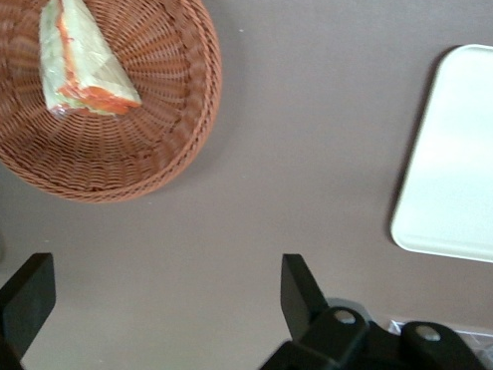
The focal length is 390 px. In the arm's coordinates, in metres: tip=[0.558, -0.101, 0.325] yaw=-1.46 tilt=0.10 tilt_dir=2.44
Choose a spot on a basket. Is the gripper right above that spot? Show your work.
Basket: at (177, 150)
Going straight down, the gripper lands at: (204, 127)
Gap right in the image ~ -0.030 m
Gap up in the image ~ -0.029 m
Image right, in the arm's axes = (cos(yaw), sin(yaw)) = (cos(-1.46), sin(-1.46)) = (0.111, -0.994)
Image up, in the arm's axes = (-sin(yaw), cos(yaw)) = (0.994, 0.111)
Move = gap right * image right + gap up * image up = -0.030 * (0.111, -0.994) + (-0.029) * (0.994, 0.111) = (-0.032, 0.027) m
New position = tip + move = (0.558, -0.101) + (-0.032, 0.027) = (0.526, -0.074) m
Distance to move = sqrt((-0.032)**2 + 0.027**2) = 0.042 m
Lined up (within 0.02 m)? 0.042 >= 0.02, so no
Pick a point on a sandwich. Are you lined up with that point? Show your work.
Sandwich: at (82, 57)
Going straight down, the gripper lands at: (204, 127)
Gap right in the image ~ -0.110 m
Gap up in the image ~ 0.078 m
Image right, in the arm's axes = (cos(yaw), sin(yaw)) = (cos(-1.46), sin(-1.46)) = (0.111, -0.994)
Image up, in the arm's axes = (-sin(yaw), cos(yaw)) = (0.994, 0.111)
Move = gap right * image right + gap up * image up = -0.110 * (0.111, -0.994) + 0.078 * (0.994, 0.111) = (0.065, 0.118) m
New position = tip + move = (0.558, -0.101) + (0.065, 0.118) = (0.623, 0.017) m
Distance to move = sqrt(0.065**2 + 0.118**2) = 0.135 m
Lined up (within 0.02 m)? 0.135 >= 0.02, so no
